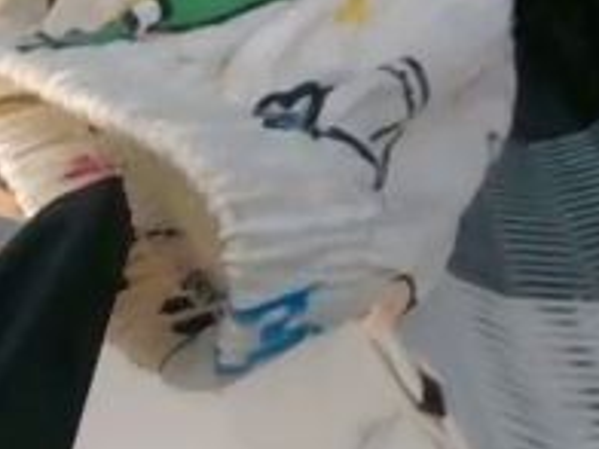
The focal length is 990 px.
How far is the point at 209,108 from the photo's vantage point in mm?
135

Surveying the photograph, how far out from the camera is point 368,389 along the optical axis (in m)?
0.754

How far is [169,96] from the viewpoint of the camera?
13.6 cm

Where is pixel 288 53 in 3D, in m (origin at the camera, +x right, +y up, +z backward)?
(-0.001, 0.025, -0.146)

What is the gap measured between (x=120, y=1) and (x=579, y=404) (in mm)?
221

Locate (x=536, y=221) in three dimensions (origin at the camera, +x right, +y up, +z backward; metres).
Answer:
(0.109, 0.001, -0.443)

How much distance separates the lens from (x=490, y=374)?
1.057 ft

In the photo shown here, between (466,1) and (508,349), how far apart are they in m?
0.204

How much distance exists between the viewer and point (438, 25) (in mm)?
160

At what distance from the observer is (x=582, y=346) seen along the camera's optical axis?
0.359m

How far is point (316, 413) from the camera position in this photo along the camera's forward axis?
0.756m

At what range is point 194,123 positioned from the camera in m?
0.131

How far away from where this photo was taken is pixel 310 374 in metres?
0.745

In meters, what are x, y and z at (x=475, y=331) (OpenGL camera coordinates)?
(0.062, -0.038, -0.342)
